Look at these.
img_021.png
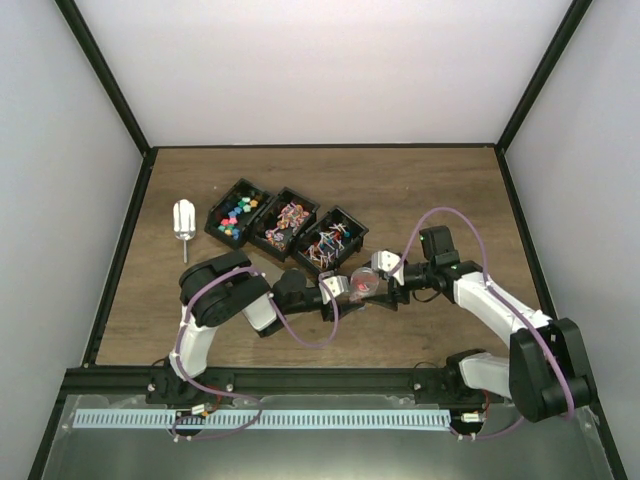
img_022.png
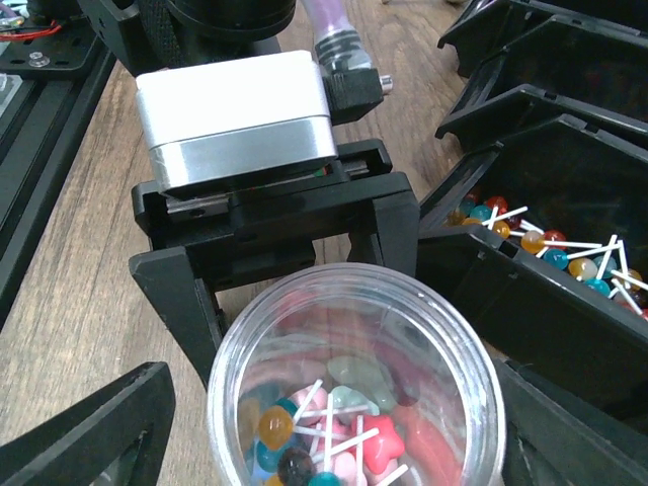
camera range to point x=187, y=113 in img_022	9cm.
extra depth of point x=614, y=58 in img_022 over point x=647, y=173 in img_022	8cm.
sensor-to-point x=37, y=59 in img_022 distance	33cm.
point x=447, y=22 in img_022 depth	45cm.
